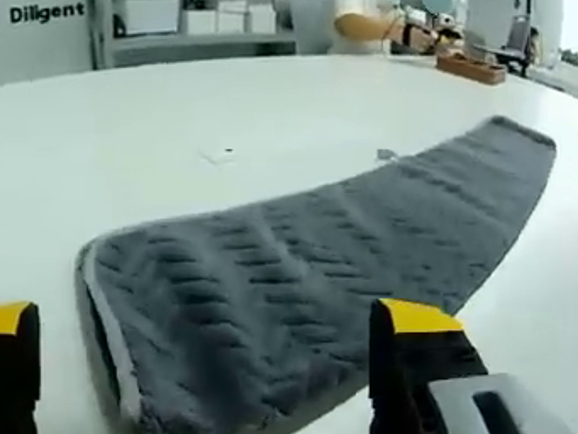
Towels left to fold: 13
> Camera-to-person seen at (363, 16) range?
The distance between the lens and the person seen at (363, 16) is 137.3 cm.
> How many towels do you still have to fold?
13 towels.
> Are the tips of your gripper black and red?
No, black and yellow.
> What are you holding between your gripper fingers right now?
I don't appear to be holding anything; my gripper fingers are open.
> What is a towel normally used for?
Drying things.
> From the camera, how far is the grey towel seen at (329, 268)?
The camera sees the grey towel seen at (329, 268) at a depth of 24.1 cm.
